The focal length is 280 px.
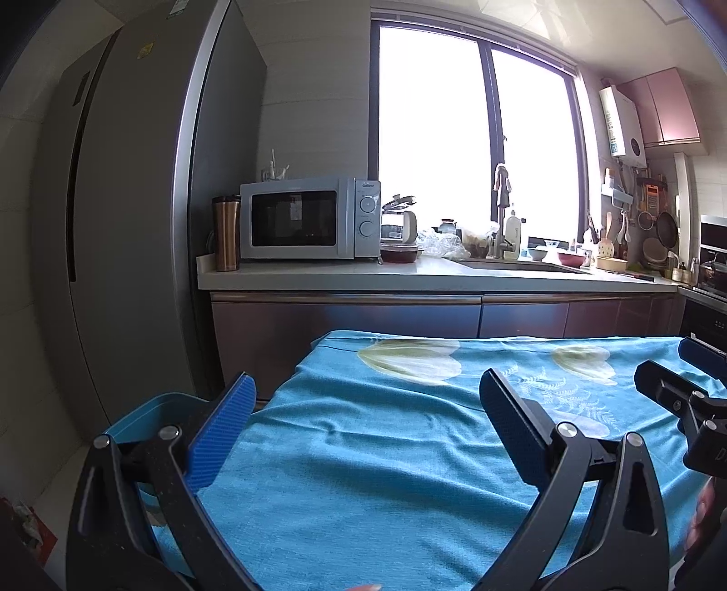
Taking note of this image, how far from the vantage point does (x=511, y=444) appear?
0.254 ft

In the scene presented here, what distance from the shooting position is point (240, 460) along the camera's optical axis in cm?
17.9

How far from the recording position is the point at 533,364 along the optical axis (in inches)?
13.62

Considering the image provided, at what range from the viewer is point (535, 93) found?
109.3 cm

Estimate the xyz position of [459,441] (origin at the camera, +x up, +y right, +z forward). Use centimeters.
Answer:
(-13.3, 8.4, 21.8)

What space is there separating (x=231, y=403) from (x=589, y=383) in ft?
1.347

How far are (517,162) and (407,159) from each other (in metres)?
0.610

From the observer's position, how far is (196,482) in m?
0.057

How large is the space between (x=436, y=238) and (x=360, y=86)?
76.0 cm

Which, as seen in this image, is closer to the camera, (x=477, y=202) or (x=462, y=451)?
(x=462, y=451)

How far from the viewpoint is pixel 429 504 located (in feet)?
0.492

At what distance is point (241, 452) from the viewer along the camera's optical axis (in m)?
0.189

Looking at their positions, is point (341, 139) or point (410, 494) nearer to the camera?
point (410, 494)

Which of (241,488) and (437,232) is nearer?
(241,488)

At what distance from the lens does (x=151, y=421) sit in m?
0.277

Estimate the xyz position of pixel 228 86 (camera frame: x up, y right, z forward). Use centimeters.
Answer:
(64.0, -42.6, 60.8)

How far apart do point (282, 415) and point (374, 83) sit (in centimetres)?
135.9

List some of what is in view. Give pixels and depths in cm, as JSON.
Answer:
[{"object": "copper tumbler", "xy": [226, 232], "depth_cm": 62.1}]
